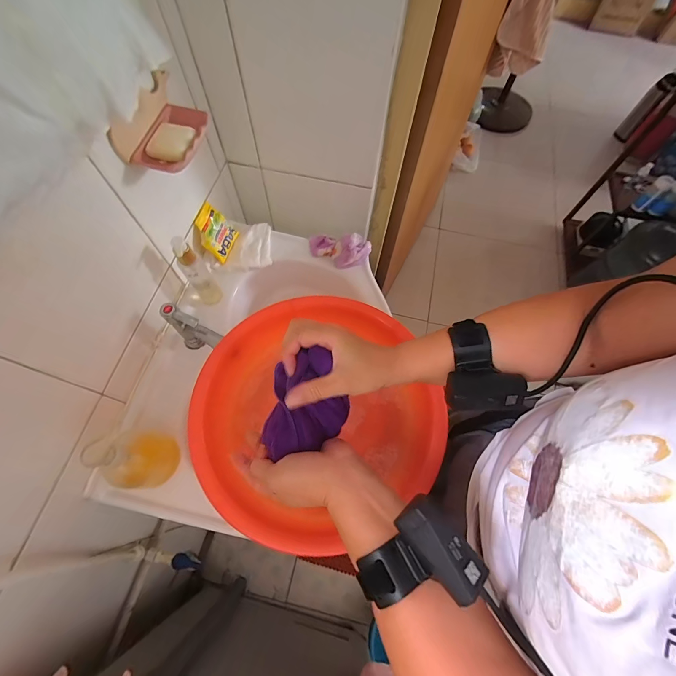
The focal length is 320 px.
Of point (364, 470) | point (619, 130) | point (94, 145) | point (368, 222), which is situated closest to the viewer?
point (364, 470)

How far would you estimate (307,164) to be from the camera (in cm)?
68.4

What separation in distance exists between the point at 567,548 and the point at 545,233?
5.875 feet

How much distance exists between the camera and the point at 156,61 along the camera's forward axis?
44.7cm

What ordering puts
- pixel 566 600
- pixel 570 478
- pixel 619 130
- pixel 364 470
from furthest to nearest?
pixel 619 130
pixel 364 470
pixel 570 478
pixel 566 600

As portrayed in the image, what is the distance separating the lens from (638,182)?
1290mm

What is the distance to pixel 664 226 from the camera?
3.711 feet

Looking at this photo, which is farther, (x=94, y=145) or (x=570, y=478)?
(x=94, y=145)

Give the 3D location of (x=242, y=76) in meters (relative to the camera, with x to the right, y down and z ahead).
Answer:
(-0.168, -0.463, 0.573)

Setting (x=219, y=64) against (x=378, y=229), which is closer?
(x=219, y=64)

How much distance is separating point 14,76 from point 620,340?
585 mm

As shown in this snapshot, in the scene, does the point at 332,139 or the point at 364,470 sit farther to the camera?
the point at 332,139

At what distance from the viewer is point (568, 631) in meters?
0.177

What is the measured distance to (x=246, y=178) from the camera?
2.424ft

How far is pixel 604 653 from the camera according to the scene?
0.516ft

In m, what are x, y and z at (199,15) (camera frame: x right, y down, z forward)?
(-0.213, -0.497, 0.499)

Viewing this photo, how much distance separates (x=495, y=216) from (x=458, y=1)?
1.262 m

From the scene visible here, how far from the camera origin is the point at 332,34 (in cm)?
49.4

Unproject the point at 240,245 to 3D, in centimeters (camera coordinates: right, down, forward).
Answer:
(-21.5, -20.4, 71.9)

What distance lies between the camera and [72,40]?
0.335 metres

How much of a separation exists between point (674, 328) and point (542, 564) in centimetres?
18.8

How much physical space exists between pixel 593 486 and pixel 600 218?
1781 millimetres

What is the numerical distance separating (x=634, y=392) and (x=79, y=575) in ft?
2.881
